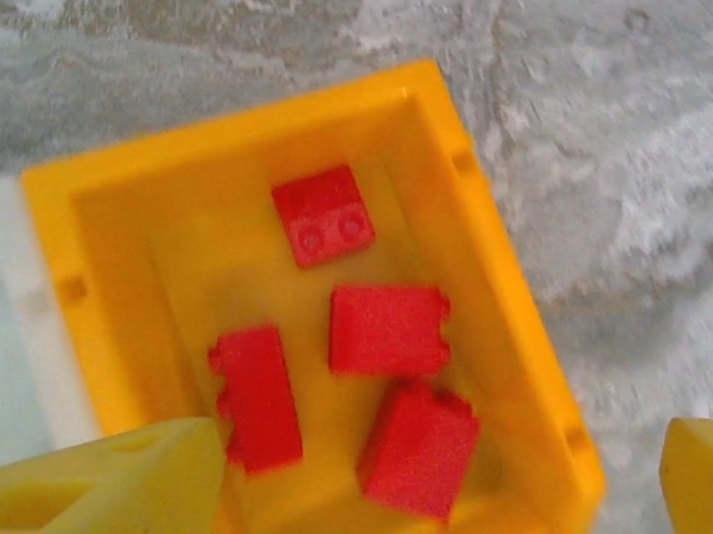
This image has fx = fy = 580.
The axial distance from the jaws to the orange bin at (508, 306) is 7.7 cm.
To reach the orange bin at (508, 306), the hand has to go right.
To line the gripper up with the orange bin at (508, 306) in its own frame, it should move 2.0 cm to the right and 2.2 cm down.
